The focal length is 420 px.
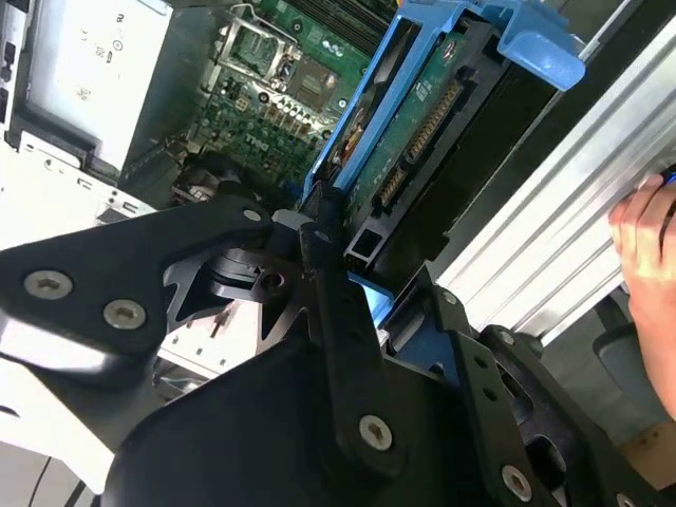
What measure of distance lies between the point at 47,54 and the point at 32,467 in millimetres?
1259

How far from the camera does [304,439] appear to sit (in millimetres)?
65

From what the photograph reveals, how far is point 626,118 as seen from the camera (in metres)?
0.424

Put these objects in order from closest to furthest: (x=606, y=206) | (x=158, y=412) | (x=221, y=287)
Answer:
(x=158, y=412), (x=221, y=287), (x=606, y=206)

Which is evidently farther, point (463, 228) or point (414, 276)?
point (463, 228)

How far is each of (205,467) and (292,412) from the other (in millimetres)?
17

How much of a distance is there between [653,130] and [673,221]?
0.318ft

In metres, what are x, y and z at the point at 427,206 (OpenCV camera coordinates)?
(0.026, -0.013, 0.119)

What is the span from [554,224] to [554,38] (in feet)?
1.479

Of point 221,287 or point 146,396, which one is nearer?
point 146,396

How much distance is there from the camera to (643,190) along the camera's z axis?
0.435 meters

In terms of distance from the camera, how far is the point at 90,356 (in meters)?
0.061

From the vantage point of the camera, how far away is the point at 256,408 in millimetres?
67

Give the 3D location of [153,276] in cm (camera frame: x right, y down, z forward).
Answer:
(-3.3, 0.4, 7.6)

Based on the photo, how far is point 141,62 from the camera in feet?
0.929

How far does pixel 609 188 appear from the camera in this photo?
0.464 metres

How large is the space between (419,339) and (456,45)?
8.0 cm

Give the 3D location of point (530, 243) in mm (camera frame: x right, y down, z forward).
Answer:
(237, -10, 508)

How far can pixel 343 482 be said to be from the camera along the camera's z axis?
0.198ft

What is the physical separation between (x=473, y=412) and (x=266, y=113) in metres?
0.406

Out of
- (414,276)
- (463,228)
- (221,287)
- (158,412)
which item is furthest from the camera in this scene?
(463,228)

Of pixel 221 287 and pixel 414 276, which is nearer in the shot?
pixel 221 287

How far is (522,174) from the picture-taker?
0.937 ft
